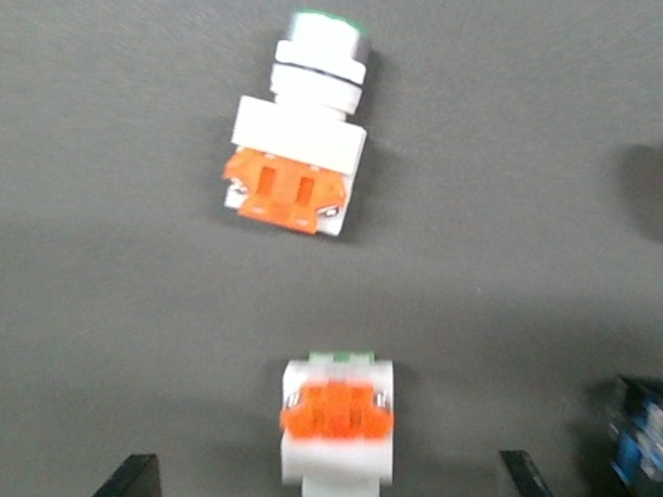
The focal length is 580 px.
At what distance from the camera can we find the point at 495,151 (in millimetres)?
193

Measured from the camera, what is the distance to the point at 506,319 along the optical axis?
203mm

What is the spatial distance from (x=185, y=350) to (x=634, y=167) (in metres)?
0.17

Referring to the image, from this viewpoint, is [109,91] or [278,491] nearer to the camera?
[109,91]

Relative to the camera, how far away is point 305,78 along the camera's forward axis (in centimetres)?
17.1

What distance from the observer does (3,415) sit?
224mm

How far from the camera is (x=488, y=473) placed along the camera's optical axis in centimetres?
21.3

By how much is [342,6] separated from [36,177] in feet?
0.40

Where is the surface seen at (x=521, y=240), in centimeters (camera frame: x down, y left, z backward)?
(-0.3, -6.6, -19.8)

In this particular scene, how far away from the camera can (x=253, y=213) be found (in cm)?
17.4

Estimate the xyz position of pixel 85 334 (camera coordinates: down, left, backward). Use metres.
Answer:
(0.032, 0.090, -0.216)

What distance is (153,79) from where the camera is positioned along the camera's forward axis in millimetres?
199

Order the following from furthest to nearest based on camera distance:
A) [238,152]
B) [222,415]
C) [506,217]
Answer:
[222,415], [506,217], [238,152]

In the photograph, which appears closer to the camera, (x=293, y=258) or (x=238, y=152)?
(x=238, y=152)

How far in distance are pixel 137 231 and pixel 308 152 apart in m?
0.07

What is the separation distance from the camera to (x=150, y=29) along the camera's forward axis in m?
0.20

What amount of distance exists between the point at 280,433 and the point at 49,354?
0.297ft

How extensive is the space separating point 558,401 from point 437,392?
0.04 m

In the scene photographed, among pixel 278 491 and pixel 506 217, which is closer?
pixel 506 217

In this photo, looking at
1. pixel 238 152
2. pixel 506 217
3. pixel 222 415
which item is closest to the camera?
pixel 238 152

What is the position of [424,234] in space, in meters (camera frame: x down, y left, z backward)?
(-0.005, -0.033, -0.200)

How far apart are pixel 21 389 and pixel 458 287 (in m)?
0.17

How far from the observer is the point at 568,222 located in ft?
0.64
